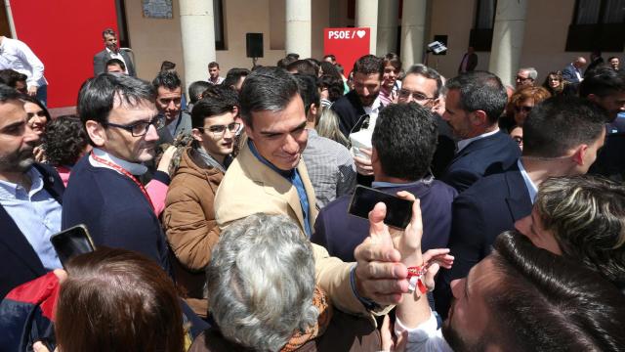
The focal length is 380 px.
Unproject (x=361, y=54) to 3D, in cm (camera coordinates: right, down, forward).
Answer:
(113, -280, 881)

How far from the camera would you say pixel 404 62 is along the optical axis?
13797mm

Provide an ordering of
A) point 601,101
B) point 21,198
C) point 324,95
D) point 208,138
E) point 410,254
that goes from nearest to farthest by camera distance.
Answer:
point 410,254 < point 21,198 < point 208,138 < point 601,101 < point 324,95

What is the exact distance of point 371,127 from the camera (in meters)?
2.47

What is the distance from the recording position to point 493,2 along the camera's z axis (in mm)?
15344

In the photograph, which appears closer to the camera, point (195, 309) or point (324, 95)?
point (195, 309)

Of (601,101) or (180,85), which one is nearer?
(601,101)

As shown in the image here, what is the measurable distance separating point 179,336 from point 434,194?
131 centimetres

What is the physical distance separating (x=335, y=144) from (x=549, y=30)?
15099mm

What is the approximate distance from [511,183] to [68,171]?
2.75 meters

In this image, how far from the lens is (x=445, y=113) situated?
115 inches

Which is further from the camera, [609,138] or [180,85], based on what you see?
[180,85]

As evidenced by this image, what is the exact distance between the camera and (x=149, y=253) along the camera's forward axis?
1.61 m

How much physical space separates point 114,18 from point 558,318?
1041 centimetres

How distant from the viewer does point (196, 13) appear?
8.80 m

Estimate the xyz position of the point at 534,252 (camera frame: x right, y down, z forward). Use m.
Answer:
(0.56, 0.19, 0.96)

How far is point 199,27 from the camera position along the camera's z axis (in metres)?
8.91

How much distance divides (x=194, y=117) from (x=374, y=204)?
176cm

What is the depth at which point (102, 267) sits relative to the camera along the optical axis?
102 cm

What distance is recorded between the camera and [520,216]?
6.09ft

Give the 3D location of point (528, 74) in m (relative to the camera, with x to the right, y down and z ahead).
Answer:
(3.78, -1.76, 6.69)

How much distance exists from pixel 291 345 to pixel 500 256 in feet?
2.09

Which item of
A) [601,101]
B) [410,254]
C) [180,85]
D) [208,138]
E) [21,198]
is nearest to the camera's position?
[410,254]
